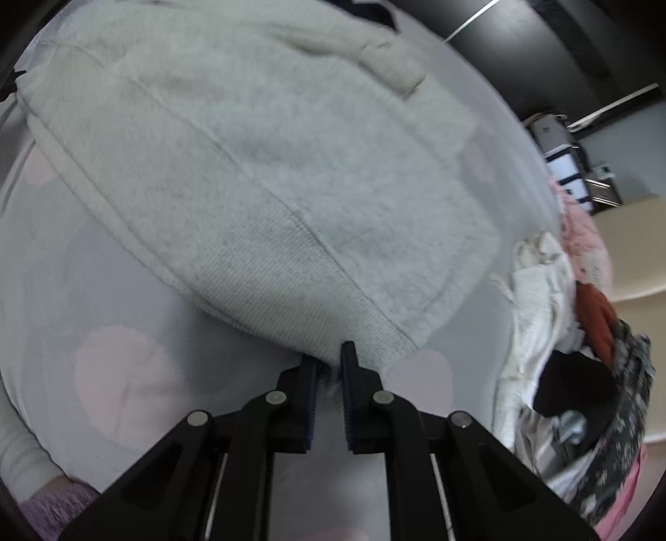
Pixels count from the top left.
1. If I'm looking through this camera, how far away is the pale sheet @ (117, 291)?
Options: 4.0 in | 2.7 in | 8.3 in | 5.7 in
4.0 in
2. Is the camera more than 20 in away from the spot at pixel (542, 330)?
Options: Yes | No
No
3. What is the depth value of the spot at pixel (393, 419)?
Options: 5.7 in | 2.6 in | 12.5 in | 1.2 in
2.6 in
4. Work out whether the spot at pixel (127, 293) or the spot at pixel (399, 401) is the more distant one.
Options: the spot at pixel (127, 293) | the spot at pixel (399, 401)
the spot at pixel (127, 293)
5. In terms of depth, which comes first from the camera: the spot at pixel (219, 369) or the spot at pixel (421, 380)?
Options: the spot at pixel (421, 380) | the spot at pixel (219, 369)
the spot at pixel (219, 369)
